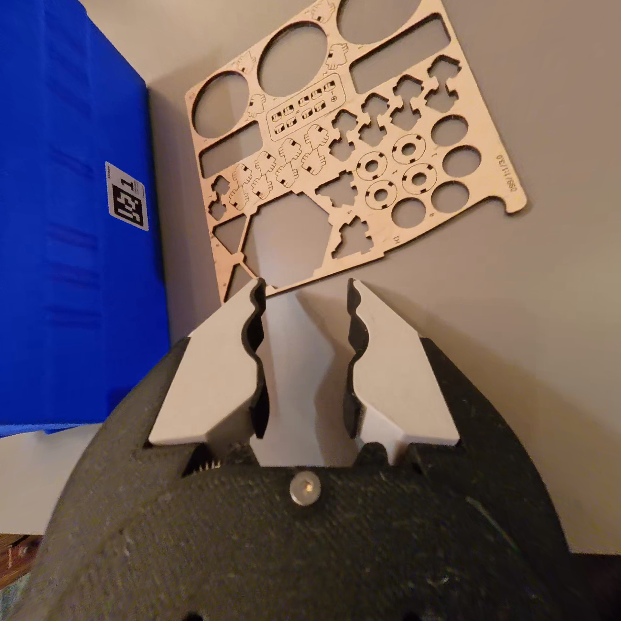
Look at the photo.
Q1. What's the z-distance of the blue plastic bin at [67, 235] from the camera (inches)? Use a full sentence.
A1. Relative to the camera, the blue plastic bin at [67, 235] sits at a depth of 5.6 in.

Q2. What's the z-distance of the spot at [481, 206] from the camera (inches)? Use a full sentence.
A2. Relative to the camera, the spot at [481, 206] sits at a depth of 5.3 in.

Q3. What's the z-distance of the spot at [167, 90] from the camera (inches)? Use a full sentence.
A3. Relative to the camera, the spot at [167, 90] sits at a depth of 8.9 in.

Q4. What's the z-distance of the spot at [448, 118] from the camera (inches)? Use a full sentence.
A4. Relative to the camera, the spot at [448, 118] sits at a depth of 5.7 in.

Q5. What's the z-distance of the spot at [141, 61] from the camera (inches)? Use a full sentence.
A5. Relative to the camera, the spot at [141, 61] sits at a depth of 9.6 in.

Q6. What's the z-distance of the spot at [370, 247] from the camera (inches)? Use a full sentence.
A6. Relative to the camera, the spot at [370, 247] sits at a depth of 6.0 in.

